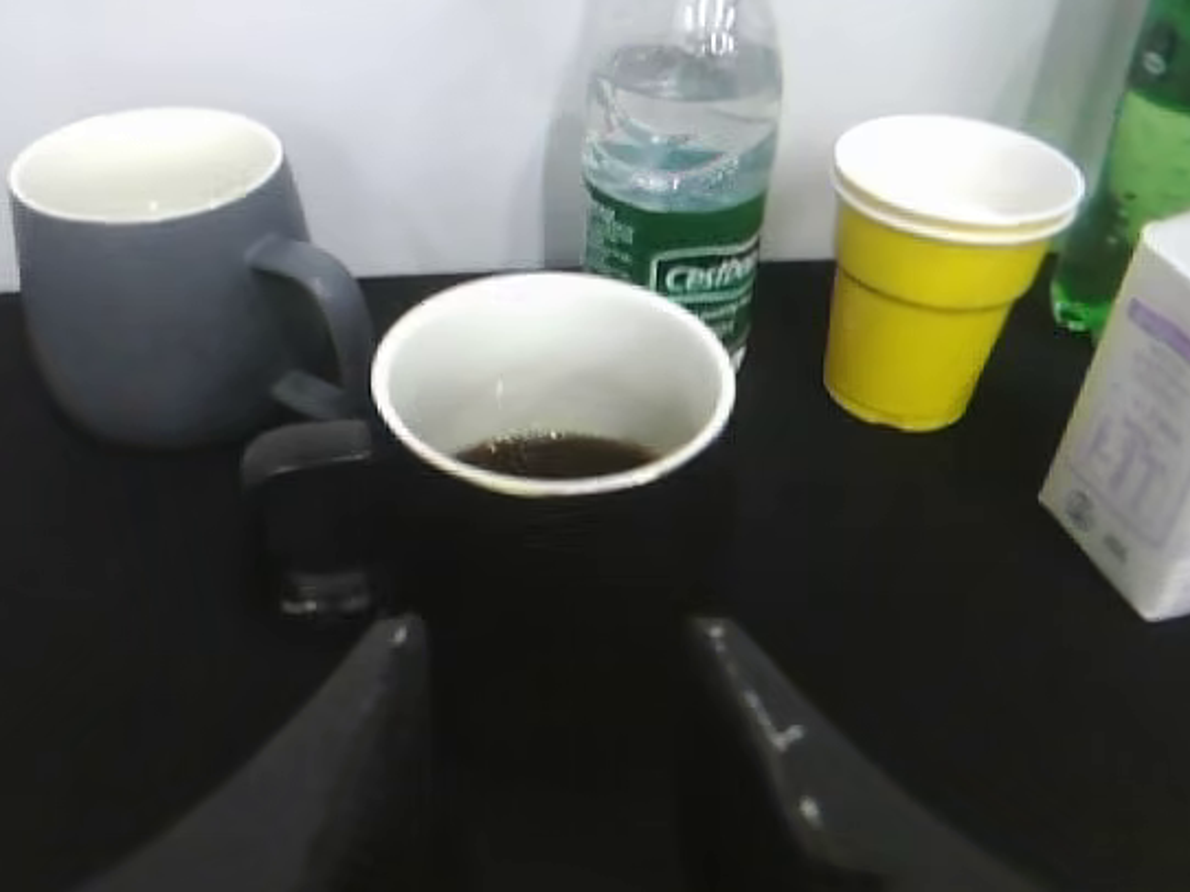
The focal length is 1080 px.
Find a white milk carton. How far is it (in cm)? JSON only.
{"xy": [1138, 477], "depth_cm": 28.3}
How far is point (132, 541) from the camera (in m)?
0.308
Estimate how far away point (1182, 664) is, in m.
0.276
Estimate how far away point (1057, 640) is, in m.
0.282
